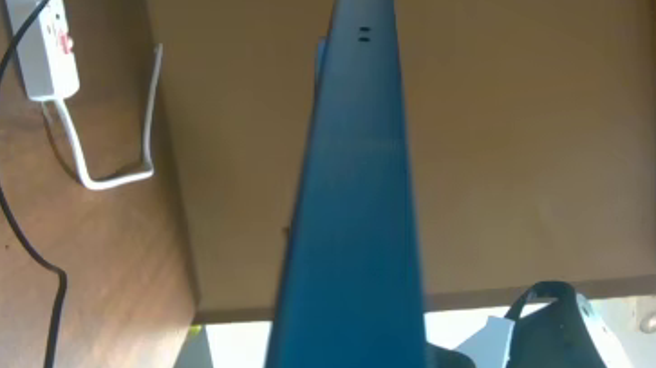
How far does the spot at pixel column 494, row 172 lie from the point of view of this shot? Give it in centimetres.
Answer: 90.1
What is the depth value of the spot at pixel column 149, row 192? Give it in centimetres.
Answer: 79.0
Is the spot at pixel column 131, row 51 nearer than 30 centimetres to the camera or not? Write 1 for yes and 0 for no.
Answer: 0
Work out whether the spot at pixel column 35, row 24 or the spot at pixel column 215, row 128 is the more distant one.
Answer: spot at pixel column 215, row 128
